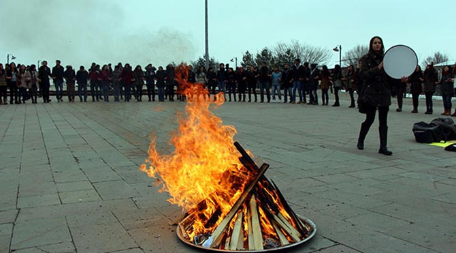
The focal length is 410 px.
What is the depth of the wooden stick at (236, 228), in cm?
325.8
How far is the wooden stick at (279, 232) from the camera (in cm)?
330.3
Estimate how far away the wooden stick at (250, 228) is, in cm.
325.6
